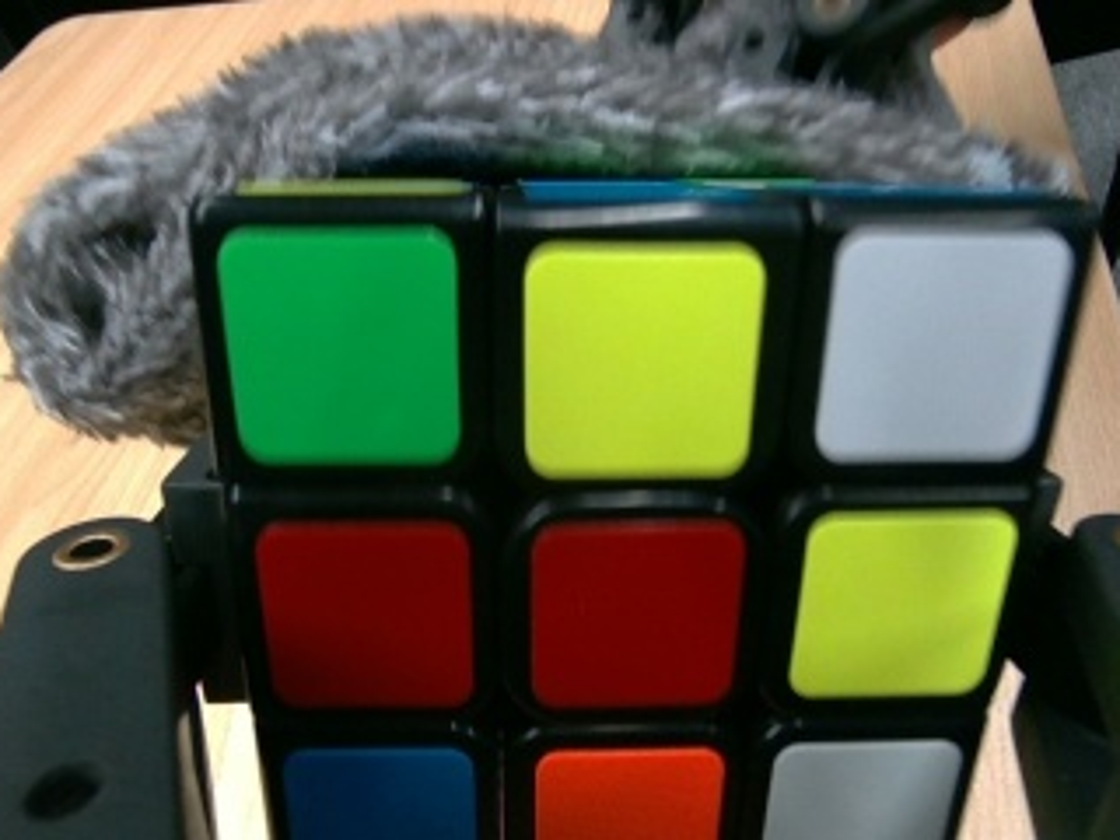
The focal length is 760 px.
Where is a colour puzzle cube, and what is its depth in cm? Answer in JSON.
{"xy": [631, 418], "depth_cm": 6.6}
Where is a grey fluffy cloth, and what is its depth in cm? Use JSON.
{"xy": [666, 124], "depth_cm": 8.0}
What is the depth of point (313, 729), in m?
0.077
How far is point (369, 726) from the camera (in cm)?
7.7
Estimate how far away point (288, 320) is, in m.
0.064
